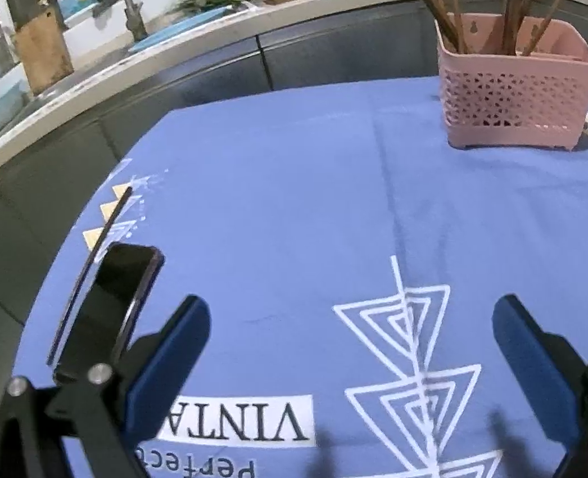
In this image, which is closer: the pale kitchen counter located at (x=289, y=1) or the surface at (x=492, y=442)?
A. the surface at (x=492, y=442) B. the pale kitchen counter located at (x=289, y=1)
A. the surface at (x=492, y=442)
Which is the more faraway one, the surface at (x=389, y=332) or the surface at (x=516, y=365)?
A. the surface at (x=389, y=332) B. the surface at (x=516, y=365)
A. the surface at (x=389, y=332)
How far off is the pale kitchen counter located at (x=289, y=1) from the surface at (x=130, y=145)?
A. 45.8 cm B. 32.6 cm
A. 45.8 cm
Where along the depth axis is the surface at (x=193, y=346), counting from the camera?
A. 15.5 cm B. 10.4 cm
B. 10.4 cm
Distance to the surface at (x=130, y=145) exceeds distance to the surface at (x=275, y=120) by how much?
A. 11.9 cm B. 23.5 cm C. 16.7 cm D. 8.4 cm
B. 23.5 cm
How far into the scene is the surface at (x=201, y=14), counting from the camera?
A. 34.7 cm B. 76.0 cm C. 7.2 cm D. 15.8 cm
B. 76.0 cm
Calculate the distance from the surface at (x=193, y=346) to the surface at (x=389, y=332).
A. 26.4 cm B. 45.7 cm C. 15.2 cm
C. 15.2 cm
